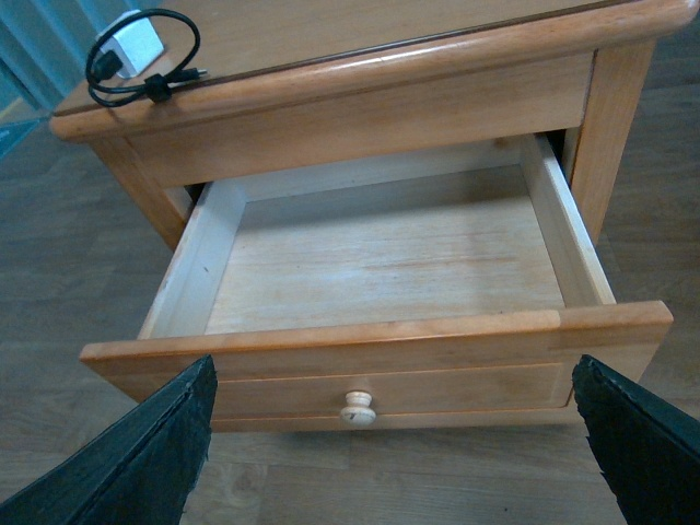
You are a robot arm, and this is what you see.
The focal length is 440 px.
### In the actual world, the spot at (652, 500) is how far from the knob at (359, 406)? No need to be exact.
Straight line: 0.24 meters.

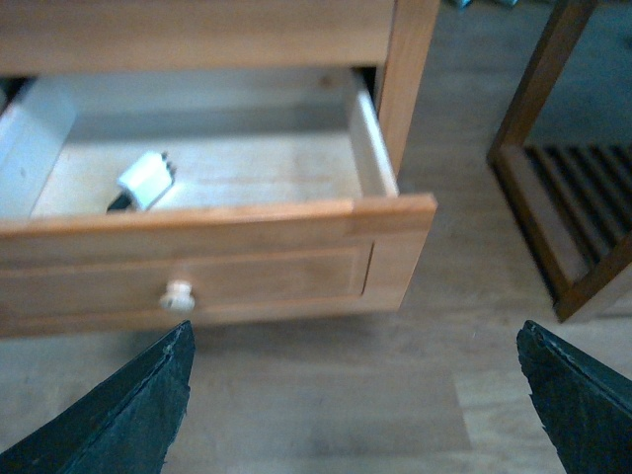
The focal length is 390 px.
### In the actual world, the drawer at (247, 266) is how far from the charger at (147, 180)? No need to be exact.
Straight line: 0.17 meters.

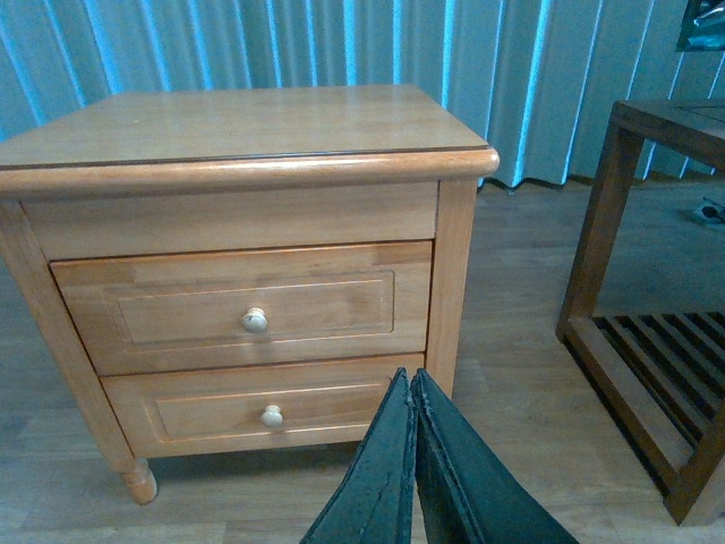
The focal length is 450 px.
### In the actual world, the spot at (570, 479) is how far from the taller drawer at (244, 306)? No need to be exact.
Straight line: 0.54 meters.

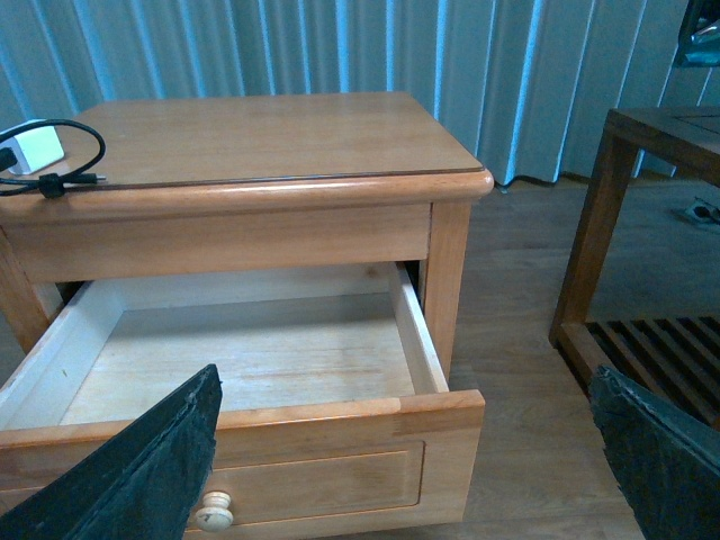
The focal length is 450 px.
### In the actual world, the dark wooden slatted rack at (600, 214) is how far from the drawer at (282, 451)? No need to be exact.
Straight line: 0.69 meters.

